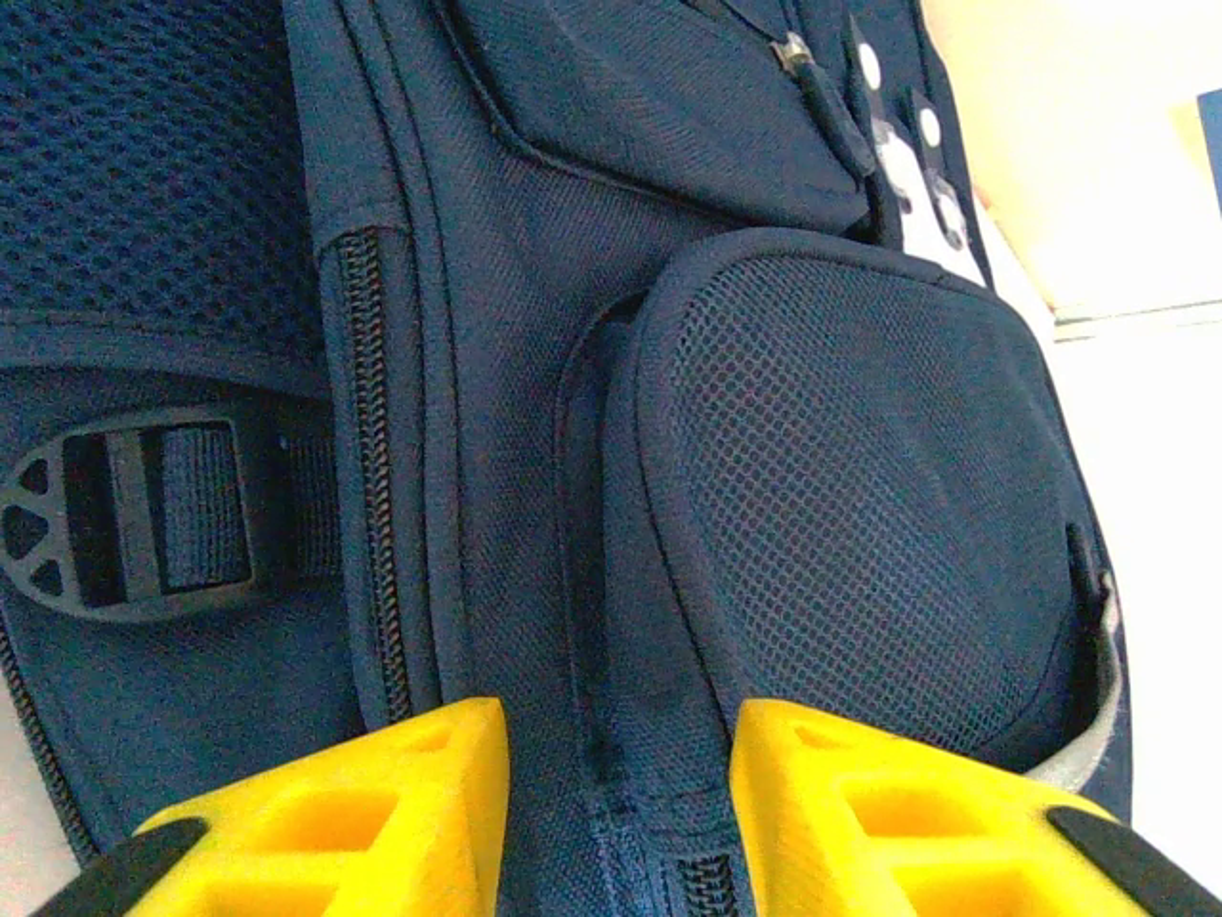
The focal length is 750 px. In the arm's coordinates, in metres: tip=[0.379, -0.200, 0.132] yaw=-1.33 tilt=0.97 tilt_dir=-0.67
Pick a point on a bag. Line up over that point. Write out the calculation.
Bag: at (764, 383)
Where the gripper would land: (337, 668)
Error right in the image ~ 0.046 m
Error up in the image ~ 0.050 m
Image right, in the arm's axes = (cos(yaw), sin(yaw)) = (cos(-1.33), sin(-1.33)) = (0.238, -0.971)
Image up, in the arm's axes = (-sin(yaw), cos(yaw)) = (0.971, 0.238)
Move = error right * image right + error up * image up = 0.046 * (0.238, -0.971) + 0.050 * (0.971, 0.238) = (0.059, -0.033) m
Target = tip + move = (0.379, -0.200) + (0.059, -0.033) = (0.438, -0.233) m
Length of the move = sqrt(0.059**2 + (-0.033)**2) = 0.068 m
Already lined up (within 0.02 m)? 0.068 >= 0.02, so no
